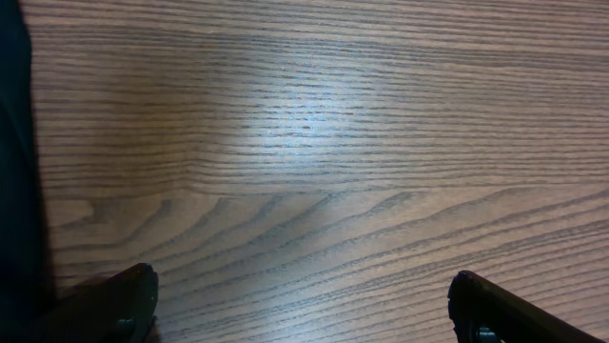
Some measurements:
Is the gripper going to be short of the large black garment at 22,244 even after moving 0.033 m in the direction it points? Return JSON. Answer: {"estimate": true}
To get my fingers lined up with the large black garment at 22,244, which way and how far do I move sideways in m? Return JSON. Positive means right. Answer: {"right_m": -0.135}
